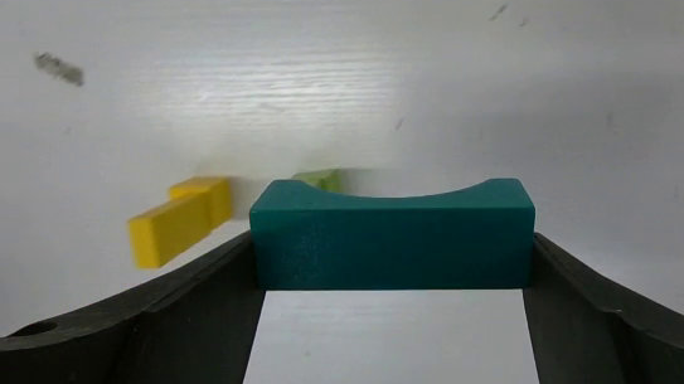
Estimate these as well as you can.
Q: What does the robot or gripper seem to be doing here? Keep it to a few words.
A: Moving a block it has gripped
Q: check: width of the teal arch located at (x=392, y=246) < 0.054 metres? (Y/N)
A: Y
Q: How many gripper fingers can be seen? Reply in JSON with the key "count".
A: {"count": 2}
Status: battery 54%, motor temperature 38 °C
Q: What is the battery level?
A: The battery level is 54%.
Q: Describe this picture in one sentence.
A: A dark gripper holds a teal block with a curved notch above a scuffed white surface, with yellow and light green blocks lying behind it.
